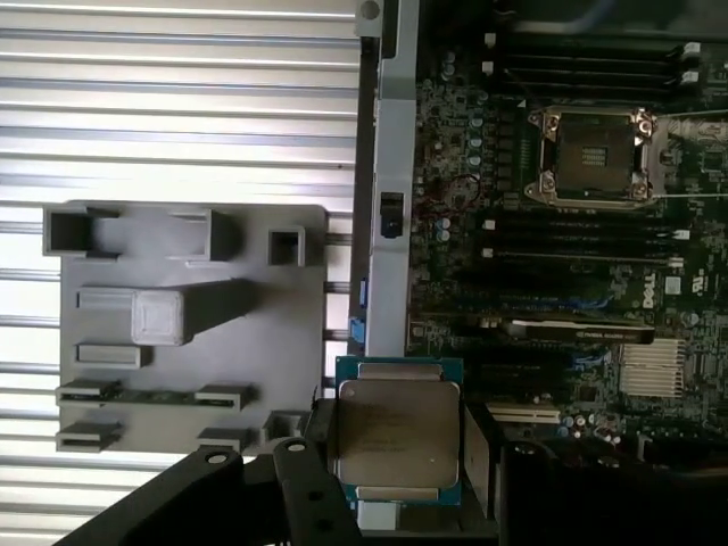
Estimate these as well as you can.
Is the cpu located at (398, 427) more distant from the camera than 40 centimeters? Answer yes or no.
No

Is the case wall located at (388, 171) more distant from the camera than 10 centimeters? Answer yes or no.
Yes

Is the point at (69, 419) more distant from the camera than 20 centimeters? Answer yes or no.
Yes

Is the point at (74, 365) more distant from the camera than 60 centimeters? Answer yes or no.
No

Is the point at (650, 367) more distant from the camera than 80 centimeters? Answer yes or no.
No

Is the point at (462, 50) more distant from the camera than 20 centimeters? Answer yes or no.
Yes

